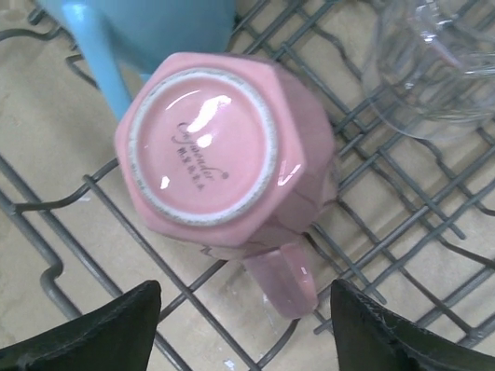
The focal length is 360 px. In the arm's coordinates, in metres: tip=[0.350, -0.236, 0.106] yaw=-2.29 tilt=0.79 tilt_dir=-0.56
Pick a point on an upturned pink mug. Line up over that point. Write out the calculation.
Upturned pink mug: pixel (209, 149)
Spot straight below the gripper: (271, 257)
Gap right in the image ≈ -0.004 m
Gap up in the image ≈ 0.050 m
Image right, in the arm's axes = (cos(yaw), sin(yaw)) = (cos(-2.29), sin(-2.29)) = (-0.659, -0.752)
Image up, in the arm's axes = (-sin(yaw), cos(yaw)) = (0.752, -0.659)
Move = gap right * image right + gap up * image up = -0.004 * (-0.659, -0.752) + 0.050 * (0.752, -0.659) = (0.040, -0.030) m
Target = tip + move = (0.350, -0.236) + (0.040, -0.030) = (0.390, -0.266) m
Length of the move = sqrt(0.040^2 + (-0.030)^2) = 0.050 m
Lined up already (within 0.02 m)? 0.050 >= 0.02, so no
